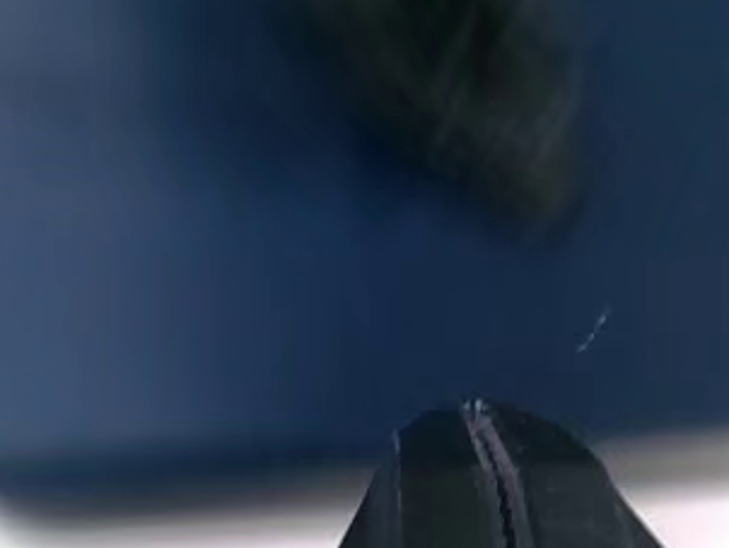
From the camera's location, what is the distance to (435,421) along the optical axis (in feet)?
0.278

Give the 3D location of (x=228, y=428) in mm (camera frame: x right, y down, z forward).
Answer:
(-15, 17, 103)

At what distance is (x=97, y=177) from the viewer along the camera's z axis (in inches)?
4.21

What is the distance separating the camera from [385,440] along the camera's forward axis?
10.4cm

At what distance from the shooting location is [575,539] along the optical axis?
0.066 metres

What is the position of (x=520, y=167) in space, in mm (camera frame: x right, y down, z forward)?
(18, -12, 112)

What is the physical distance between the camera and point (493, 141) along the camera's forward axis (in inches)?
4.35

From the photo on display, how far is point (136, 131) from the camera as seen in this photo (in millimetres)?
108

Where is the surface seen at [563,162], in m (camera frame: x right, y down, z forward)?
(0.024, -0.013, 0.114)

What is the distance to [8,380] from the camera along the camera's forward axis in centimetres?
10.4

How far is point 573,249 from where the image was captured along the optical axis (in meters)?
0.113

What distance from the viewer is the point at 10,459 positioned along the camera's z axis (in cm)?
10.4
